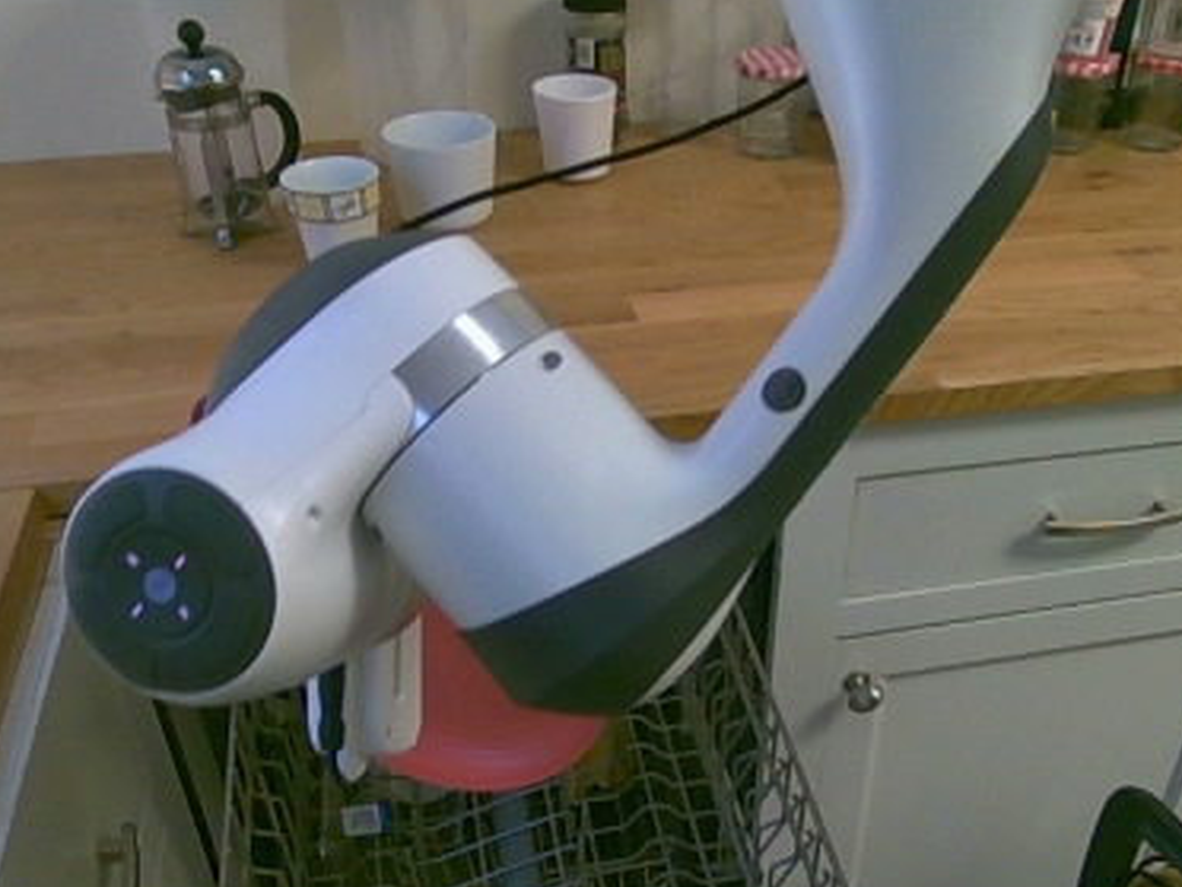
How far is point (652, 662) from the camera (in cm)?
40.8
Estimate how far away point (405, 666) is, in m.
0.604
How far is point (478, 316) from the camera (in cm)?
40.7
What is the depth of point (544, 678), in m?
0.405
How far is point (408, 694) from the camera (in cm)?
61.2
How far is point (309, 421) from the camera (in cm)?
38.6
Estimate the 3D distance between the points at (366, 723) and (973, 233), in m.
0.333
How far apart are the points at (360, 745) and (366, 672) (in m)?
0.034
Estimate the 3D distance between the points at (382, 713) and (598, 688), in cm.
19.1
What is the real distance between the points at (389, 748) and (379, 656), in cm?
5.1
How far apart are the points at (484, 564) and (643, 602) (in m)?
0.053
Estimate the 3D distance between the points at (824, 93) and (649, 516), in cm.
13.9
